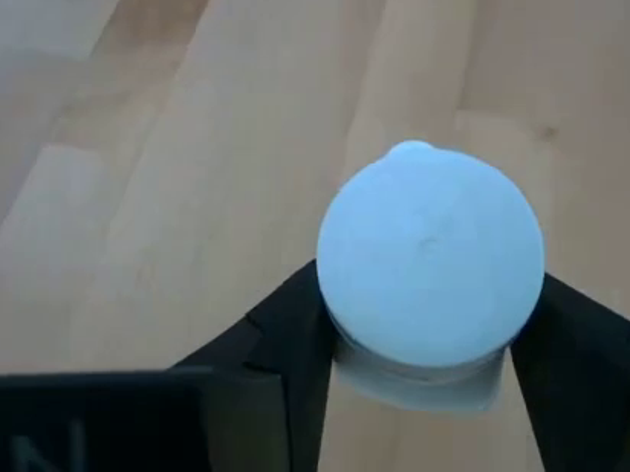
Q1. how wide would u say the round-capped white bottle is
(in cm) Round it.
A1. Maybe 4 centimeters.

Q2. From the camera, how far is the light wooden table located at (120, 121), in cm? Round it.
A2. About 24 centimeters.

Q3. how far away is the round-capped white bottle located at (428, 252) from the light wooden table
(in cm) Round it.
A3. They're about 21 centimeters apart.

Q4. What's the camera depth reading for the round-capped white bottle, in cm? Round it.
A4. Approximately 8 centimeters.

